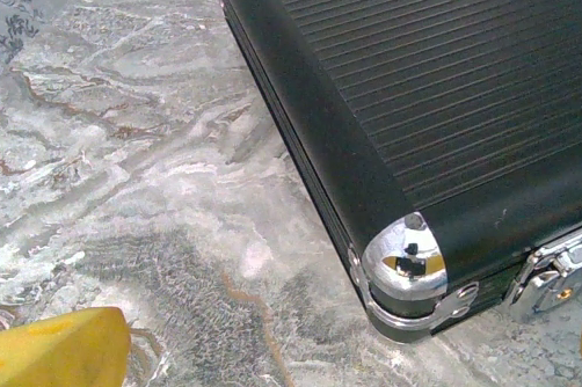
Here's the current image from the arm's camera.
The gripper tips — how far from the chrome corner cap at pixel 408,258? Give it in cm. The chrome corner cap at pixel 408,258 is 2.2 centimetres away.
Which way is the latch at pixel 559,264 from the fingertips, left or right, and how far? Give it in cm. 5.4 centimetres to the right to line up with the latch at pixel 559,264.
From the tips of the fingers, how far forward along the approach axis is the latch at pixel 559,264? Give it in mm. About 26 millimetres, forward only.
